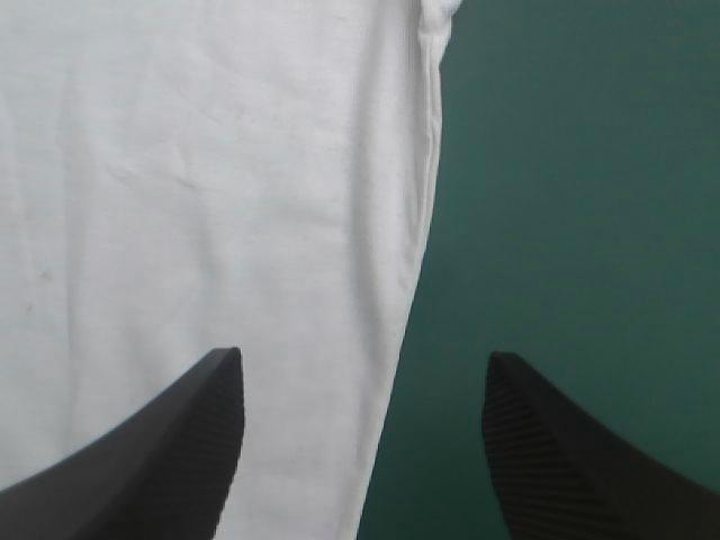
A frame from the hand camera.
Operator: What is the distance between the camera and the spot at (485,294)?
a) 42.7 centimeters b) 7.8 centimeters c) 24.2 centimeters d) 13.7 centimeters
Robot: c
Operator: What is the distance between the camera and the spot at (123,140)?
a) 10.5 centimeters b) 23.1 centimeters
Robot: b
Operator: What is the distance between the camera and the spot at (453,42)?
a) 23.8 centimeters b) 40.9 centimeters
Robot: a
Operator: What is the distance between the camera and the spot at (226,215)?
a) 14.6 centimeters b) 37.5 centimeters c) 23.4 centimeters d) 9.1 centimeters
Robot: c
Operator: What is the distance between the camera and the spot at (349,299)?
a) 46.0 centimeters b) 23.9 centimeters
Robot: b
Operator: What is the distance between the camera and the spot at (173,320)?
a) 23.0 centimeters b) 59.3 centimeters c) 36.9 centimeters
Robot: a
